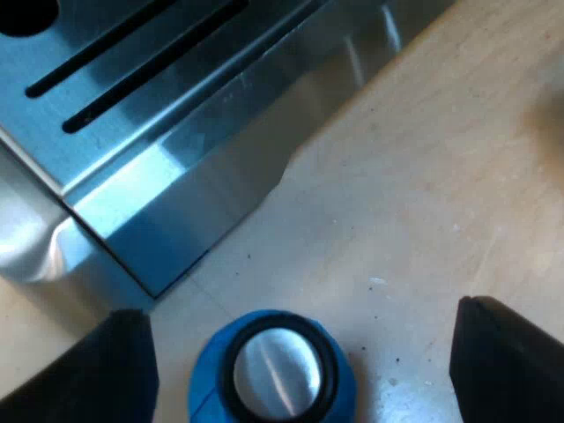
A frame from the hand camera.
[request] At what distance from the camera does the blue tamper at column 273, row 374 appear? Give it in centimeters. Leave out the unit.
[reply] 10.6
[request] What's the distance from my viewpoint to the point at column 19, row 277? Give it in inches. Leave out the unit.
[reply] 5.1
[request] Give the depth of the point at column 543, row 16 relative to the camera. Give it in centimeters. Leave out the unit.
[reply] 24.1
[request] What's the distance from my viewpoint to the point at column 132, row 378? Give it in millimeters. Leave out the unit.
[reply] 105
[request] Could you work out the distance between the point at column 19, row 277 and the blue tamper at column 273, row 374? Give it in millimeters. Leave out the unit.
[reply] 69
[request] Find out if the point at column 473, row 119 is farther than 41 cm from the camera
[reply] Nope.
